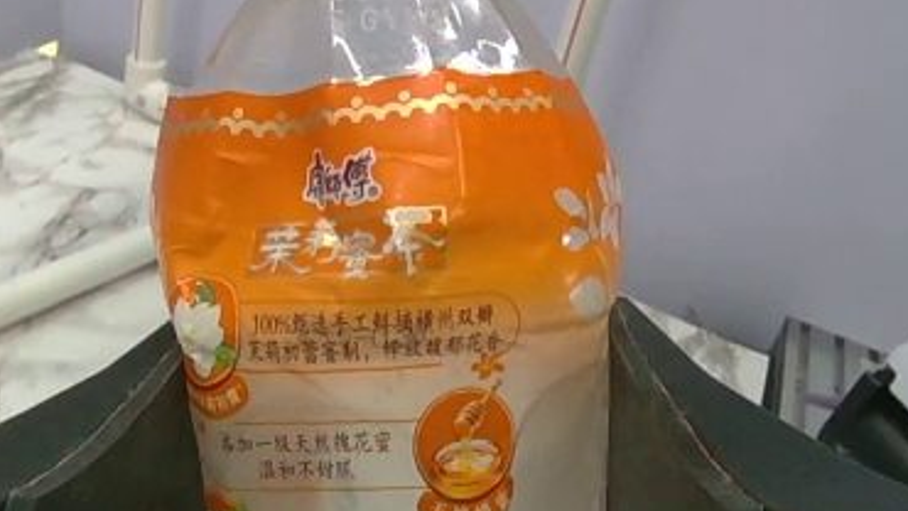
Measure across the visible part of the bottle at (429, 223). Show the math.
Real span ~ 5.6 cm
Endpoints: (155, 223), (619, 223)
Span in pixels = 619 - 155 = 464 px
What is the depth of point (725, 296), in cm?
82.6
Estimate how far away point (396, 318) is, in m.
0.104
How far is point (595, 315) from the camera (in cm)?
11.5
